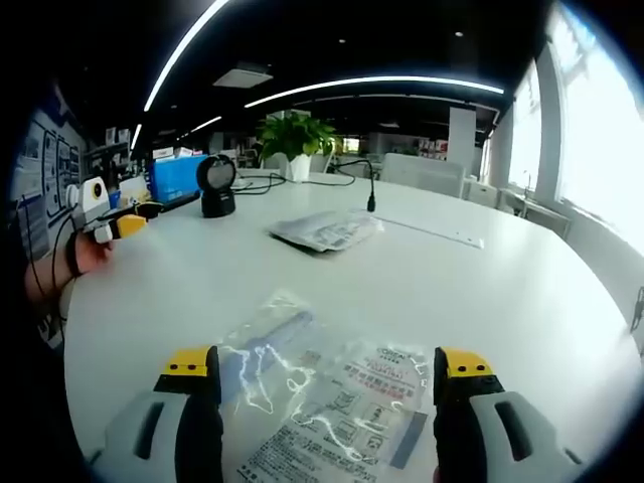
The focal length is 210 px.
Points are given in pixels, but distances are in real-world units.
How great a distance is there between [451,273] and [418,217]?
23.8 cm

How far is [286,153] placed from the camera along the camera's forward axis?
0.817 metres

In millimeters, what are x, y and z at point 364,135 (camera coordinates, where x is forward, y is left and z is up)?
(5185, -804, 3070)

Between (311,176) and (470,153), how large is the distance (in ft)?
16.173

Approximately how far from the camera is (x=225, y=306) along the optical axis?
0.181m

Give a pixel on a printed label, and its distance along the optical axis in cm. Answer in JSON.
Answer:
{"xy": [348, 418], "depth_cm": 9.9}

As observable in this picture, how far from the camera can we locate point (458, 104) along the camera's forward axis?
351.8 cm

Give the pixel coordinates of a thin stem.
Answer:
(370, 192)

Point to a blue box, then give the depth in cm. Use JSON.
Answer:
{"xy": [179, 175], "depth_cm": 56.2}

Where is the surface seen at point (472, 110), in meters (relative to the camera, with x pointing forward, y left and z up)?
(3.513, -3.289, 3.317)

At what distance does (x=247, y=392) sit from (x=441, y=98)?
543.1cm

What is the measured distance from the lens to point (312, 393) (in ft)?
0.374

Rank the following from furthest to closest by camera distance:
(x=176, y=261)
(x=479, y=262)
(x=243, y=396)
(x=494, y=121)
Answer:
(x=494, y=121)
(x=479, y=262)
(x=176, y=261)
(x=243, y=396)

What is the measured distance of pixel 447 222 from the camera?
0.455 metres

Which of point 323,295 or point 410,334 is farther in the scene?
point 323,295

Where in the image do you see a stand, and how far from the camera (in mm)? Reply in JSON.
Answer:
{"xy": [214, 186], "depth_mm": 389}

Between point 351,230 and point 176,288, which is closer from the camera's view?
point 176,288

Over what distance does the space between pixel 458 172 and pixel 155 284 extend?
1.145 metres

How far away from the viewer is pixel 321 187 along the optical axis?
0.728m

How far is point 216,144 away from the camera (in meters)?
4.990

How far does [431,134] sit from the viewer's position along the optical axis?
467.5 cm

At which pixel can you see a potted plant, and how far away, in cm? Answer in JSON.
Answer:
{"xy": [292, 136], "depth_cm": 76.8}

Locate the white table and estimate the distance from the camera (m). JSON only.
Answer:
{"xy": [503, 292], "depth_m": 0.213}
